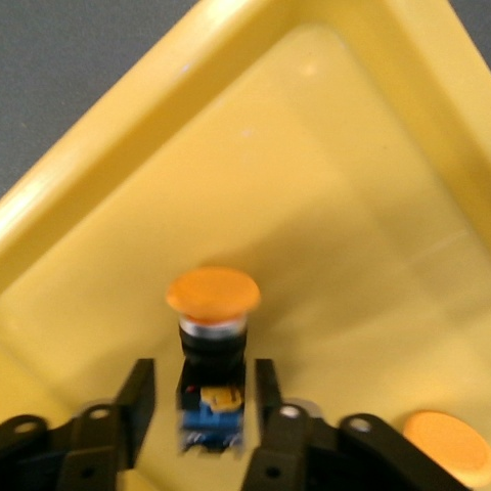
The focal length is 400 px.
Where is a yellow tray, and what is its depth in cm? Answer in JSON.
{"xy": [333, 148], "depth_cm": 16.5}
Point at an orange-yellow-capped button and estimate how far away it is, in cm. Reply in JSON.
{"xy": [211, 296], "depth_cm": 16.2}
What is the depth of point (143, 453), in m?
0.222
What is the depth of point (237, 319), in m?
0.159
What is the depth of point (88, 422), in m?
0.114
